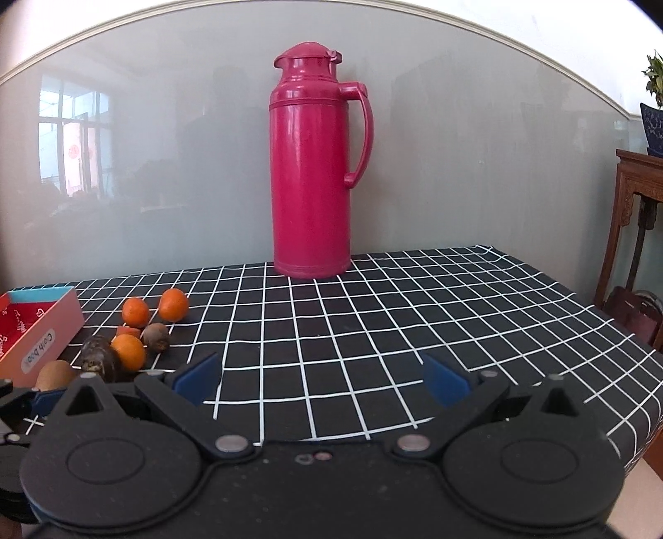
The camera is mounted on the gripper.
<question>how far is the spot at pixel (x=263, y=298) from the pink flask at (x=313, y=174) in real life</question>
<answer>19.7 cm</answer>
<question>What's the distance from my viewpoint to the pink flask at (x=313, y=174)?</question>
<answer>44.3 cm</answer>
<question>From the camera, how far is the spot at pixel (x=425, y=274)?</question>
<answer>50.1 cm</answer>
